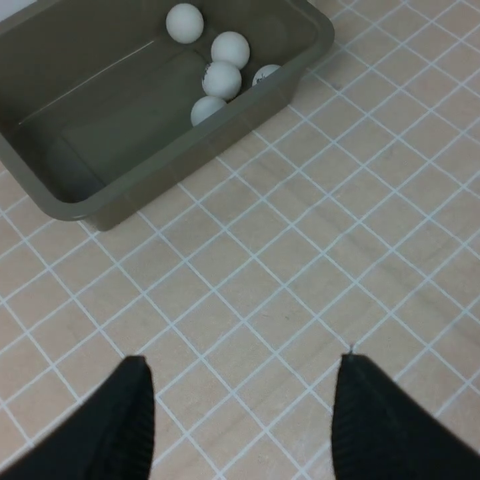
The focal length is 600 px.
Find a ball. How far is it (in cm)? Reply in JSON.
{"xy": [183, 22], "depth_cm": 63.4}
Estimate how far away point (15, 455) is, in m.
0.47
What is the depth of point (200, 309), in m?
0.52
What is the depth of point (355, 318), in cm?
50.6
